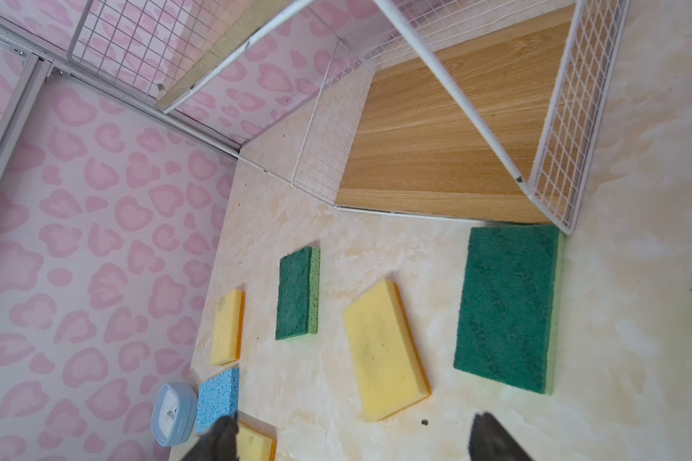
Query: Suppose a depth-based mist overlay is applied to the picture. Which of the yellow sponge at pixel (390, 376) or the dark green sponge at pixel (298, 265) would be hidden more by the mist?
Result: the dark green sponge
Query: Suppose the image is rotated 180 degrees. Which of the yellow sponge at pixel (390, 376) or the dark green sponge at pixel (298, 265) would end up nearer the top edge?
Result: the yellow sponge
